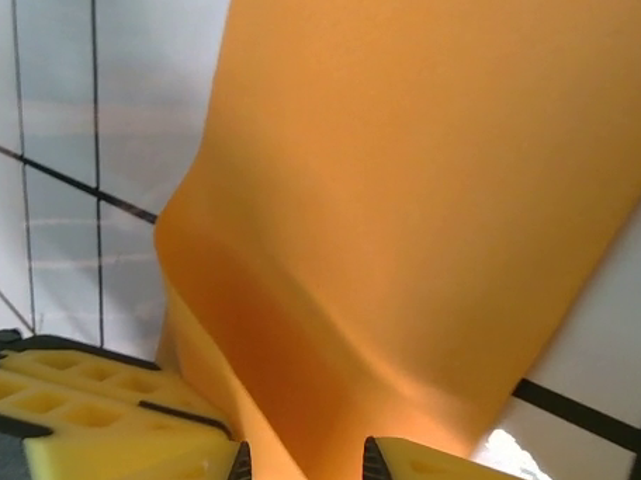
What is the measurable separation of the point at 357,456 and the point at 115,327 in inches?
5.37

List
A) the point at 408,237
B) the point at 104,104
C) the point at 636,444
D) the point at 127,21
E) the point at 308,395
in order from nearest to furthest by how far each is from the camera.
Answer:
the point at 636,444 < the point at 408,237 < the point at 308,395 < the point at 127,21 < the point at 104,104

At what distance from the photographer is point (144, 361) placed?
0.150 meters

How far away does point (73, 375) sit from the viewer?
0.433 feet

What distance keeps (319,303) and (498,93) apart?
0.194 ft

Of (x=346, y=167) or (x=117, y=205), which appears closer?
(x=346, y=167)

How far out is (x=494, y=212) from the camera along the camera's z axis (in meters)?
0.094

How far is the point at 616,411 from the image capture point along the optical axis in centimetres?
8.3

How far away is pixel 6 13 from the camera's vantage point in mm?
280

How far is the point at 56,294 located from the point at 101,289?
0.062 meters

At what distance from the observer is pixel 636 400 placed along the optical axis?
0.266 ft

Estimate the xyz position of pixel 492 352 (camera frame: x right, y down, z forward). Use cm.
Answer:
(3.0, 2.0, 9.7)

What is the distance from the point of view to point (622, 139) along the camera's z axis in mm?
79

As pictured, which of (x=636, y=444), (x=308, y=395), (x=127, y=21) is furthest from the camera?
(x=127, y=21)

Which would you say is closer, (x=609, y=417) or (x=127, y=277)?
(x=609, y=417)

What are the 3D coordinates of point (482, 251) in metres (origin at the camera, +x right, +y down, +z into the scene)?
(0.028, 0.002, 0.096)

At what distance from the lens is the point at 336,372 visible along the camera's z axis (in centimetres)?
12.5

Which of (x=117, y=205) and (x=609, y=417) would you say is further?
(x=117, y=205)

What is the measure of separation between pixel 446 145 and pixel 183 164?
93mm

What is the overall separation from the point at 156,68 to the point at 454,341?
126 millimetres

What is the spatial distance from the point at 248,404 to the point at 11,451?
0.050 m

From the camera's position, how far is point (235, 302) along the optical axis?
0.152m

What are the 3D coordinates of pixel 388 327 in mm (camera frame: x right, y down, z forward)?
(14, 18, 112)
